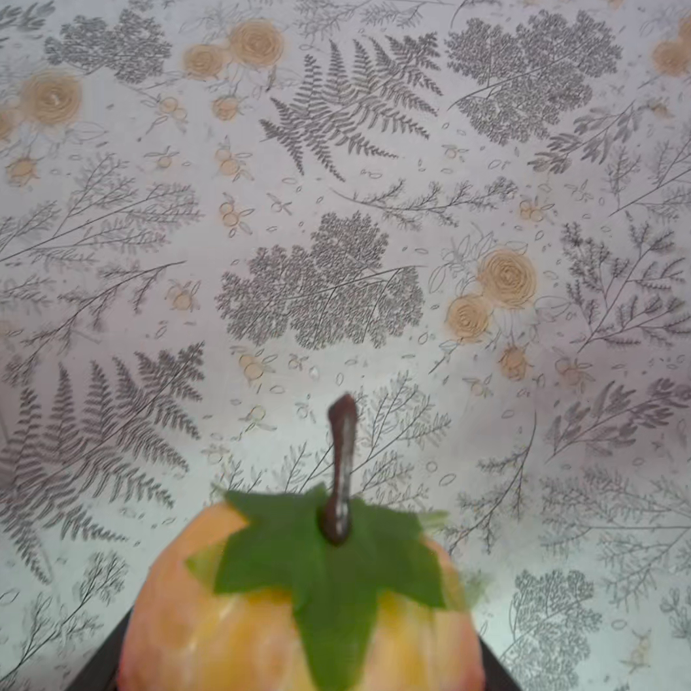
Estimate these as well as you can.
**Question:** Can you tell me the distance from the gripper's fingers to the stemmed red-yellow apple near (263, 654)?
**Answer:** approx. 3.5cm

